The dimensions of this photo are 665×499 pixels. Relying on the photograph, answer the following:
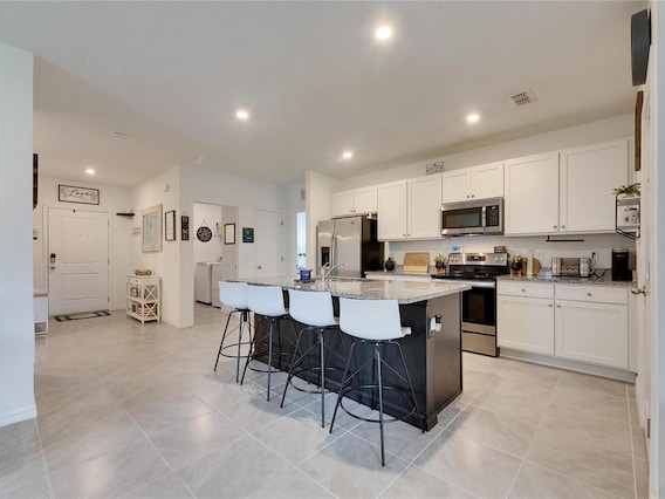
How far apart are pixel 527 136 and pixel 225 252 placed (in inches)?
210

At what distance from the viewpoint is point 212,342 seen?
4.12m

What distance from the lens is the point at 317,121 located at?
3417 millimetres

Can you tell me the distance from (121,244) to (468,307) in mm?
6644

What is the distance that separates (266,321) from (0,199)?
2198 millimetres

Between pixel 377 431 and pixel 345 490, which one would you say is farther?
pixel 377 431

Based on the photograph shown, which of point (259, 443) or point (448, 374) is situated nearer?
point (259, 443)

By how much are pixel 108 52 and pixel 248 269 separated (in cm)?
419

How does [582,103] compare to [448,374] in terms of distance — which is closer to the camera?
[448,374]

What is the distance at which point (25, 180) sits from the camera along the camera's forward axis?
2.22m

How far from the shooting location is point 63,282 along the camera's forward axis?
5.93 meters

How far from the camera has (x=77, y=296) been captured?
239 inches

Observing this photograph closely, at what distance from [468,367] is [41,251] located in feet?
23.3

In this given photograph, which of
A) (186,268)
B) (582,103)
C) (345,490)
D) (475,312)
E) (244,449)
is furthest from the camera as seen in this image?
(186,268)

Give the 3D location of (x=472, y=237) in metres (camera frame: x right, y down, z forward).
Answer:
(1.85, -0.16, 4.22)

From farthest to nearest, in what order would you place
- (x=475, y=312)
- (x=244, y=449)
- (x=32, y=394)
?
(x=475, y=312), (x=32, y=394), (x=244, y=449)

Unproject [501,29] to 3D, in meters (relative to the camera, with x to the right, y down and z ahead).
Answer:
(1.07, -1.39, 2.02)

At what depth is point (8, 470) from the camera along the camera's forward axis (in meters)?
1.69

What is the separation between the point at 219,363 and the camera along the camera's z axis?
334 cm

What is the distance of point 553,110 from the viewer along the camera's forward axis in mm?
3134

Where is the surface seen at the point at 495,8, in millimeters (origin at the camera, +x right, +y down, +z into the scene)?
(944, -1389, 1847)

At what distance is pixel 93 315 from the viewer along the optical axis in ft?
19.0

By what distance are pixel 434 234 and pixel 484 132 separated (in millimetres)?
1358
